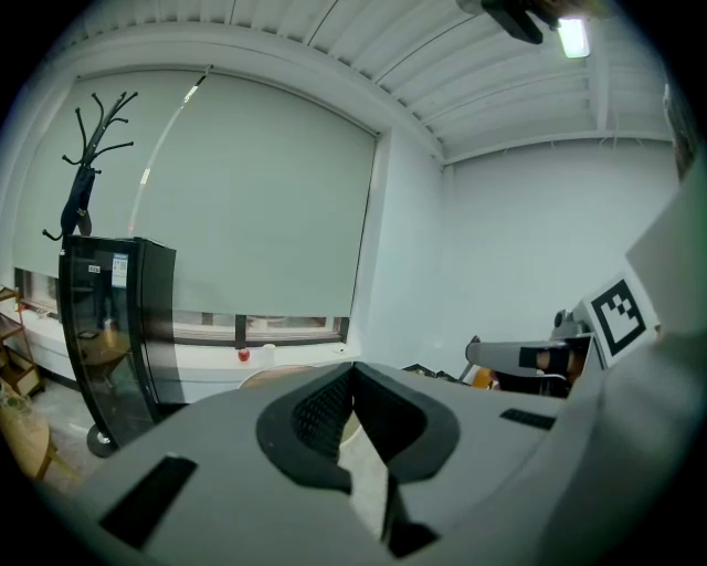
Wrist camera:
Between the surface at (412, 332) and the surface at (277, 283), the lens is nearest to the surface at (277, 283).
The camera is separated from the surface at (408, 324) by 1.66 m.
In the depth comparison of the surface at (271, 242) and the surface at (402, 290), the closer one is the surface at (271, 242).
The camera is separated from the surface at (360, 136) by 1.34 m.
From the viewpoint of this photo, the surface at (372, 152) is 1.44 m away.
